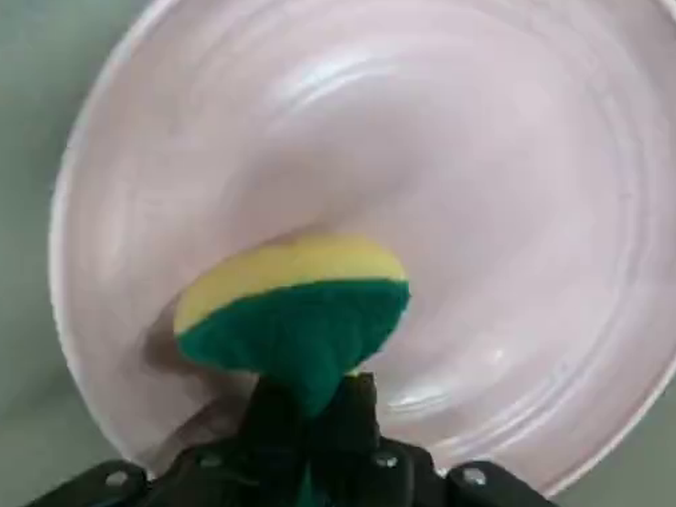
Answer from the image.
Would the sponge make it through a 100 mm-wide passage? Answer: yes
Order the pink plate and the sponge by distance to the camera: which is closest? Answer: sponge
